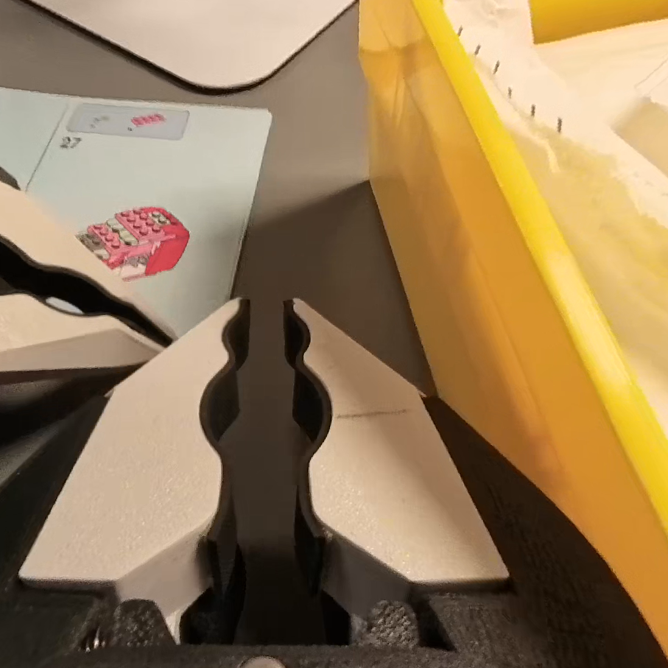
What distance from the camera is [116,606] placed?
0.058 metres

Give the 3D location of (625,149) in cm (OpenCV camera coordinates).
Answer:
(5.1, -3.3, 9.9)

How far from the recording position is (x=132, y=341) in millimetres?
145

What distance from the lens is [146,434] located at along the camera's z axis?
83 mm

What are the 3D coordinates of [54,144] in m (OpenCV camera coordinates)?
(-0.128, -0.085, 0.207)

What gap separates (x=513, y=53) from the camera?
109mm

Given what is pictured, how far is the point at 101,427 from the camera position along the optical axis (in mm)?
83

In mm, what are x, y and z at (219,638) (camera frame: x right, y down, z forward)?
(-33, 84, 129)

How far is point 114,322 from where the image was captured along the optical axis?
5.51 inches

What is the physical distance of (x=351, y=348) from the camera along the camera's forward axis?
4.41 inches

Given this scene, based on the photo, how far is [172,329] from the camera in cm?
17.0

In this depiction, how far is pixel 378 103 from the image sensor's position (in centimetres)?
15.6
